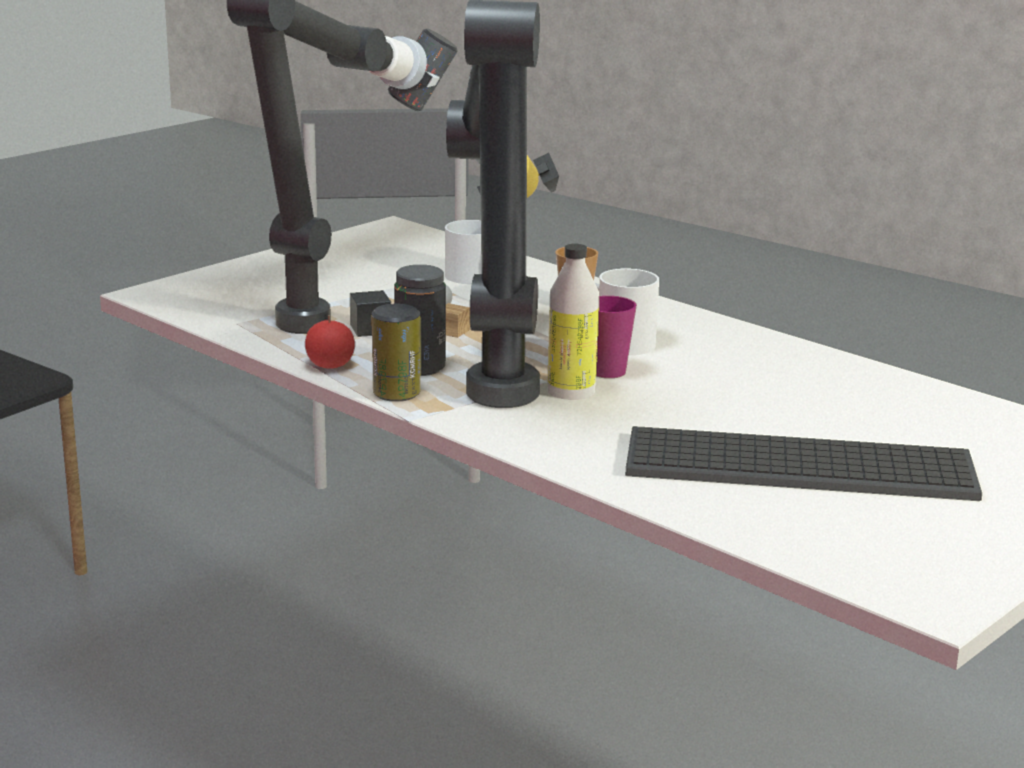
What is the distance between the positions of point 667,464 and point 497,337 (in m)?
0.321

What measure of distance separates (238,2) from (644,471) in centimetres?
85.6

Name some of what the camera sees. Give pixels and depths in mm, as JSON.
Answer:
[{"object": "mug", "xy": [462, 250], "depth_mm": 2723}, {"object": "can", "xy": [396, 352], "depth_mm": 2243}]

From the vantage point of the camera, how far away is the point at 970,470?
2.070m

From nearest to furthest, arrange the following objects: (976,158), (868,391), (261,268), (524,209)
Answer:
(524,209)
(868,391)
(261,268)
(976,158)

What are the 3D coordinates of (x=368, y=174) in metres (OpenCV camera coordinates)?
(-0.363, -0.530, 4.202)

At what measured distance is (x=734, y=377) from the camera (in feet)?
7.814

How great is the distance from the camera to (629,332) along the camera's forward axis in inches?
92.38

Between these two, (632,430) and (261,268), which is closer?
(632,430)

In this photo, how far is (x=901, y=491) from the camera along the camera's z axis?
6.651 feet

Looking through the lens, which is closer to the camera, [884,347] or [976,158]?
[884,347]

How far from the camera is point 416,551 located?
3792 millimetres

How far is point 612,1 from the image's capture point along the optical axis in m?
6.163

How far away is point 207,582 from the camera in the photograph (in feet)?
11.950

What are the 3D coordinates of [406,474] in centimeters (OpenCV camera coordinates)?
(-26.5, 22.7, 416.9)

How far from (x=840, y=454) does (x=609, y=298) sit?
448mm

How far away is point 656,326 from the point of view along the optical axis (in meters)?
2.477

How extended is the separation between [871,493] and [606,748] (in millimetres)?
1215
